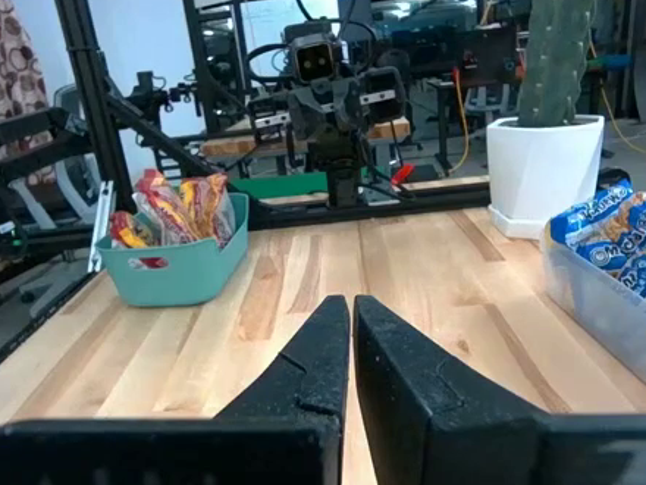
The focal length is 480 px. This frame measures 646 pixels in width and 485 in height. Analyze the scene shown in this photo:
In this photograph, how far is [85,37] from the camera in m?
0.674

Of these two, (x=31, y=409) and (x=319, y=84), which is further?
(x=319, y=84)

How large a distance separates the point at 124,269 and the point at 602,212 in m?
0.483

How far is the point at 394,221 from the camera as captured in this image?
73.1 centimetres

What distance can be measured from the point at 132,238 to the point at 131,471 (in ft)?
1.759

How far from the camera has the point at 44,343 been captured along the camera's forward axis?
0.503 meters

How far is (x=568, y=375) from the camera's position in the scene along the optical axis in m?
0.362

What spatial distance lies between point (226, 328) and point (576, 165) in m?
0.437

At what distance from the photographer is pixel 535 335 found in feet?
1.359

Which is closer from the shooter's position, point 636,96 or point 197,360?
point 197,360

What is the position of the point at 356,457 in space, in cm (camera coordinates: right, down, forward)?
(2.2, 14.1, 31.0)

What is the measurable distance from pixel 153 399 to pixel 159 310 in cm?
17.2

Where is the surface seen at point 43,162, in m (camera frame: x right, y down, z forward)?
(-0.460, -0.132, 0.776)

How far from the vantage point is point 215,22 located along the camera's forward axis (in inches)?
111.30

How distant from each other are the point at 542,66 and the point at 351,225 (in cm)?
33.1

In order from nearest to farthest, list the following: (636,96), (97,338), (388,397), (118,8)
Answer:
(388,397) → (97,338) → (118,8) → (636,96)

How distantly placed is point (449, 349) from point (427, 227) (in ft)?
1.014

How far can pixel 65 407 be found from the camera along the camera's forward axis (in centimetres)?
39.0

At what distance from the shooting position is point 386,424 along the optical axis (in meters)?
0.076

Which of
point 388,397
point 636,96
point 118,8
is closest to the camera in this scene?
point 388,397

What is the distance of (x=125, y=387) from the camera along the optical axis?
408 millimetres

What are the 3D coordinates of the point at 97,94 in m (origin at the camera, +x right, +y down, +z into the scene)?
(-0.335, -0.219, 0.702)
